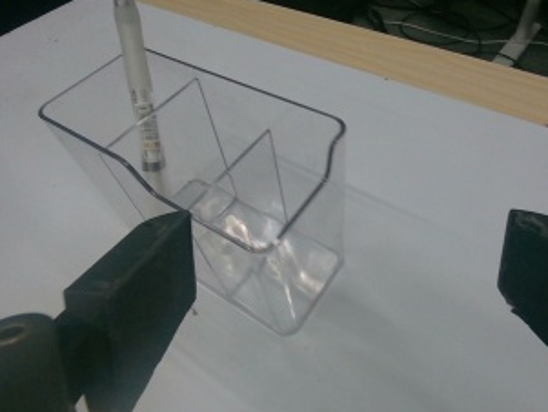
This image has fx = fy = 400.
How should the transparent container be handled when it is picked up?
Grip it gently by a wall and keep it upright so that nothing falls out.
Quick one: depth of pixel (197, 319)?
About 22.9 centimeters.
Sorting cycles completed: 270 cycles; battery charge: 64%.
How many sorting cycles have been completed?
270 cycles.
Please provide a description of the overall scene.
A transparent container with internal dividers stands on a white surface, with a slender pen-like item in one of its compartments. Two dark gripper fingers enter the view from the left and right. A strip of light wood and some dark cables are visible towards the top right.
What's the camera depth reading for the organizer seen at (326, 199)?
Somewhere near 17.2 centimeters.
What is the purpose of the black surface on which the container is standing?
The surface is white, not black.
Find the difference in distance from the camera, pixel (57, 225) versus pixel (312, 283).
That's about 6.5 centimeters.
